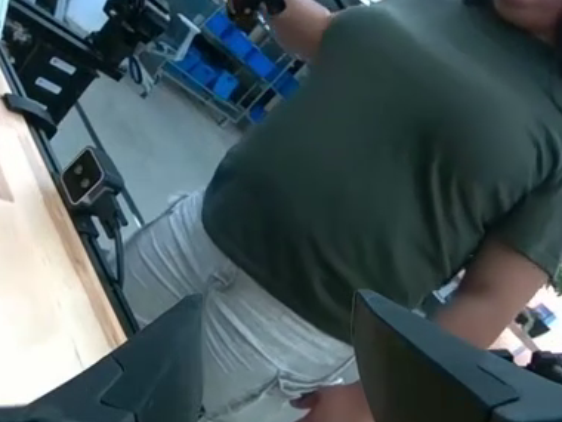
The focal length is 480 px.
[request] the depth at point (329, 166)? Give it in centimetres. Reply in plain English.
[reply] From the look of it, point (329, 166) is 56.2 centimetres from the camera.
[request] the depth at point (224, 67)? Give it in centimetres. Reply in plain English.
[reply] From the look of it, point (224, 67) is 351.8 centimetres from the camera.
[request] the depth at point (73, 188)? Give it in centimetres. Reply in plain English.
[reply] From the look of it, point (73, 188) is 39.9 centimetres from the camera.
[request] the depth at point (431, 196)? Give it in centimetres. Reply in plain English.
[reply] From the look of it, point (431, 196) is 54.8 centimetres from the camera.
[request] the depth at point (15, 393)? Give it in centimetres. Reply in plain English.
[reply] From the look of it, point (15, 393) is 23.4 centimetres from the camera.
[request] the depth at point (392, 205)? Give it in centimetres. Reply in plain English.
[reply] From the look of it, point (392, 205) is 55.1 centimetres from the camera.
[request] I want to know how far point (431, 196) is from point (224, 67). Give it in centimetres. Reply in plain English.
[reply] From point (431, 196) to point (224, 67) it is 319.8 centimetres.
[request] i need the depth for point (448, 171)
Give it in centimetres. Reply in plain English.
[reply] The distance between the camera and point (448, 171) comes out to 54.4 centimetres.
